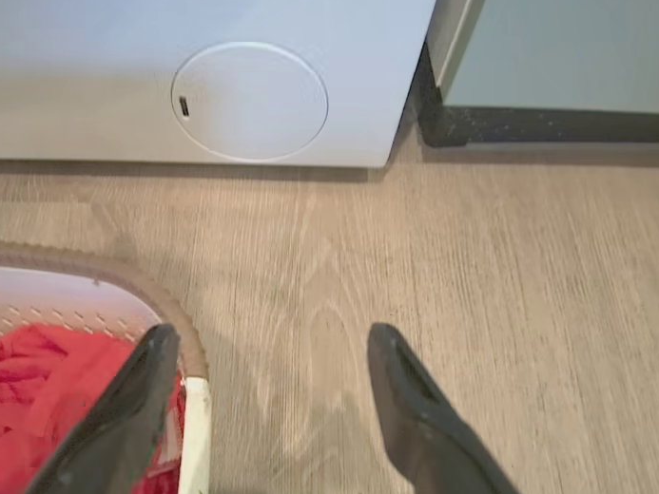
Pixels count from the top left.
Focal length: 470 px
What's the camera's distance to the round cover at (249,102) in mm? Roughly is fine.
324 mm.
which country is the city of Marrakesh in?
Marrakesh is in Morocco.
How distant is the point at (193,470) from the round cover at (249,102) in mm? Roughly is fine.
244 mm.
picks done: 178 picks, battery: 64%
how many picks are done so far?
178 picks have been done so far.
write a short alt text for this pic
A gripper reaches over a basket of red fabric in front of a white appliance with a round cover.
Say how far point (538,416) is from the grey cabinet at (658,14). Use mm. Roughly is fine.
267 mm.
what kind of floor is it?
light wood-look flooring
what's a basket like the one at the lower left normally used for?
It's normally used for holding and carrying laundry or other loose items.
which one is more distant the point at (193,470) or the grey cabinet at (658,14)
The grey cabinet.
